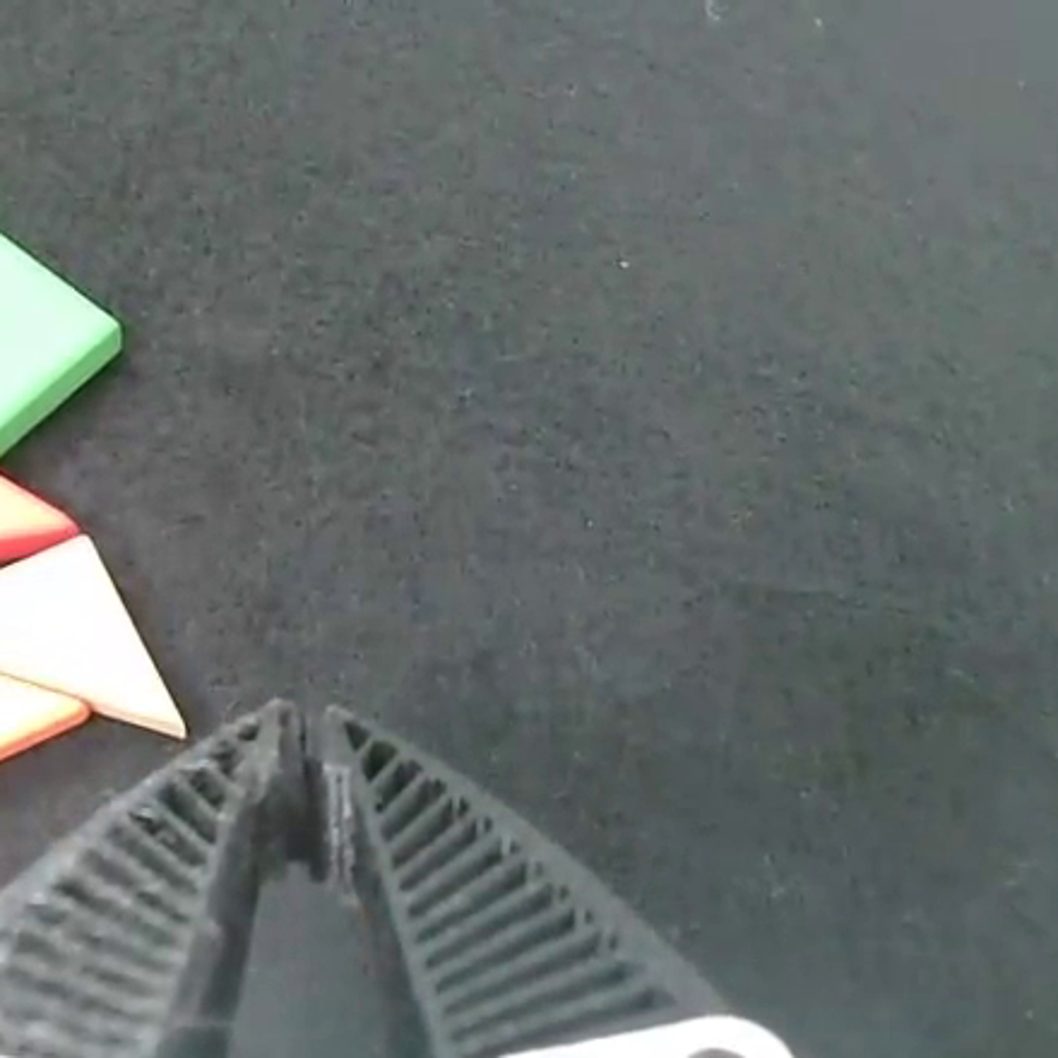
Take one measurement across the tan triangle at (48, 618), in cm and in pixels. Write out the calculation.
True span ≈ 2.3 cm
Endpoints: (26, 682), (78, 537)
Span in pixels = √((78 - 26)² + (682 - 537)²) = 154 px
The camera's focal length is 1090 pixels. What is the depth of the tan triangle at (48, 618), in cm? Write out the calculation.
Depth = focal length × true span / span in pixels = 1090 × 2.3 / 154 = 16.3 cm
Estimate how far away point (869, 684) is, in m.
0.180
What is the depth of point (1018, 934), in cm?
16.7
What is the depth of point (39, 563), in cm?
16.4
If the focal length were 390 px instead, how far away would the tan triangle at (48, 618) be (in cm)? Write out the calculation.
Depth = focal length × true span / span in pixels = 390 × 2.3 / 154 = 5.8 cm
